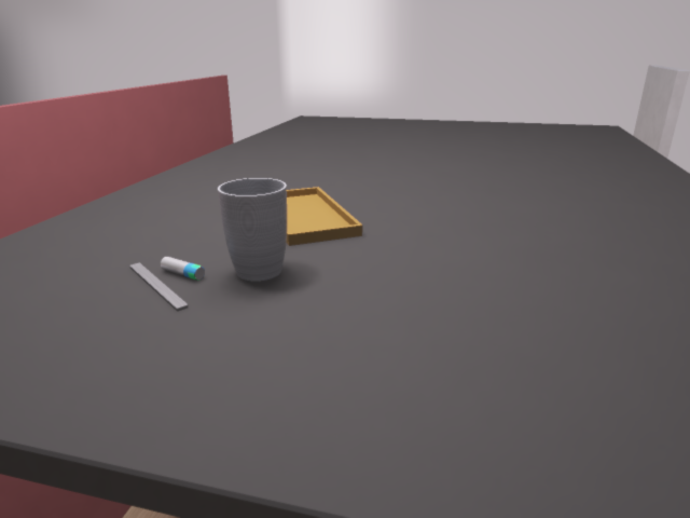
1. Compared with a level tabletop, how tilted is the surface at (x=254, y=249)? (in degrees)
83 degrees
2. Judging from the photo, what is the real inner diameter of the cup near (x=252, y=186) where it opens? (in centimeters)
6 centimetres
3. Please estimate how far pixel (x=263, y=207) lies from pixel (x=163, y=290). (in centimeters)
12 centimetres
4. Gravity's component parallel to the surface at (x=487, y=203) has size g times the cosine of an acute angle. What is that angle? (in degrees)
90 degrees
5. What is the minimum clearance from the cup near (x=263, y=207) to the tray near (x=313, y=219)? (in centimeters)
5 centimetres
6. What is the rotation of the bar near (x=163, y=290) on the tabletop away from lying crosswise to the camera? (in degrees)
50 degrees
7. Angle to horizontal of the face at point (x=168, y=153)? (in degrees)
90 degrees
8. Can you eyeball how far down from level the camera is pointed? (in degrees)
24 degrees
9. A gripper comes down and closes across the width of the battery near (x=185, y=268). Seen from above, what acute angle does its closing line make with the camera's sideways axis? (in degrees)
59 degrees
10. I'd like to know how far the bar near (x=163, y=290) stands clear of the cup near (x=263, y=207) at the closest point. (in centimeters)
6 centimetres
